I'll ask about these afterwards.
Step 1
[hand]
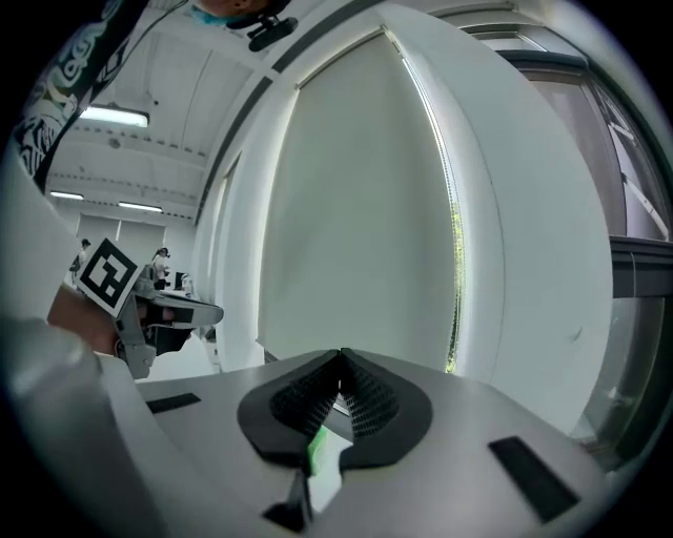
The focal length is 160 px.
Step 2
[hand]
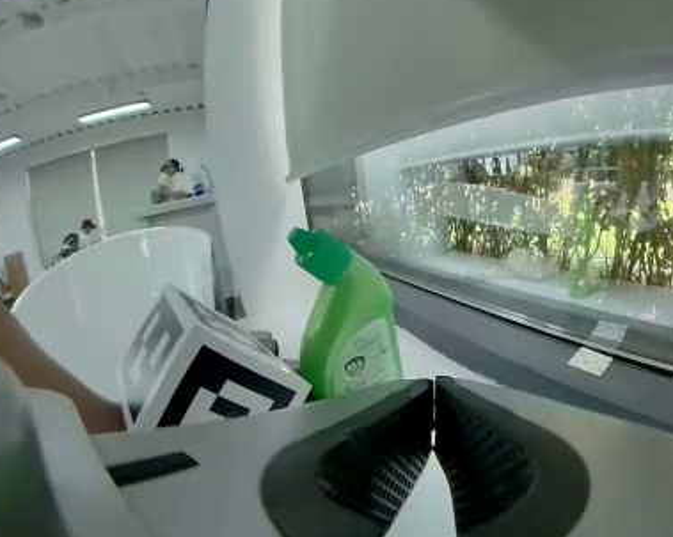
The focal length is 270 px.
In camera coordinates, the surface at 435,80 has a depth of 6.3 inches.
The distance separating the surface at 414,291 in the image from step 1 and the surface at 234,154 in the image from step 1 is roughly 104.0 inches.
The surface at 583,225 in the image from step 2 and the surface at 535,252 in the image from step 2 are 4.1 inches apart.
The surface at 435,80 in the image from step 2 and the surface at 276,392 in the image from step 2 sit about 8.8 inches from each other.
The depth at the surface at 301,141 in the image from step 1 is 25.8 inches.
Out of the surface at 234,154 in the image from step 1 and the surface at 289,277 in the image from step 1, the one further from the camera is the surface at 234,154 in the image from step 1.
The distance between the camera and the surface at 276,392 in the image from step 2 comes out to 5.5 inches.
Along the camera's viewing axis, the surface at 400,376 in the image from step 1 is 2.6 inches out.
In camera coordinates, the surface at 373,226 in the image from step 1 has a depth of 14.4 inches.
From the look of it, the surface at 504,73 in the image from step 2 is 4.3 inches from the camera.
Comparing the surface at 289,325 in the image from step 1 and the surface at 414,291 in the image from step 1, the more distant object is the surface at 289,325 in the image from step 1.
